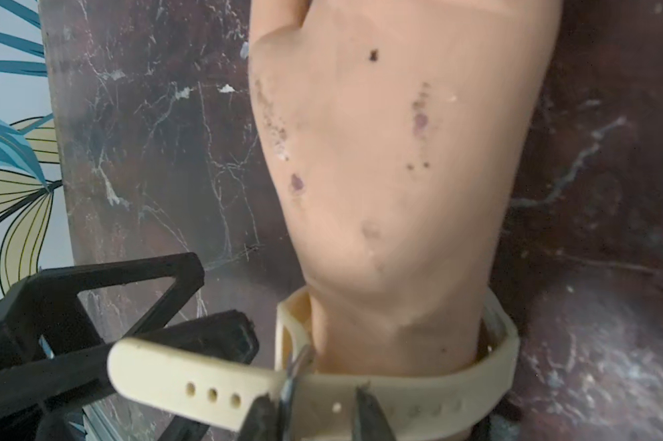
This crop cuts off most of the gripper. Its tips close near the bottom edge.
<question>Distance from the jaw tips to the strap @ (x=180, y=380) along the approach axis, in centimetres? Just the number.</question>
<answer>0.6</answer>
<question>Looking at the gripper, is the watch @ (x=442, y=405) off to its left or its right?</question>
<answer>right</answer>
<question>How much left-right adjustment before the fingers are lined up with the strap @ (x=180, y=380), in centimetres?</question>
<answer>left: 2.9</answer>
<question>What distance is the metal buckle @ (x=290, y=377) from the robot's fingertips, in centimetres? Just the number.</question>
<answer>0.9</answer>
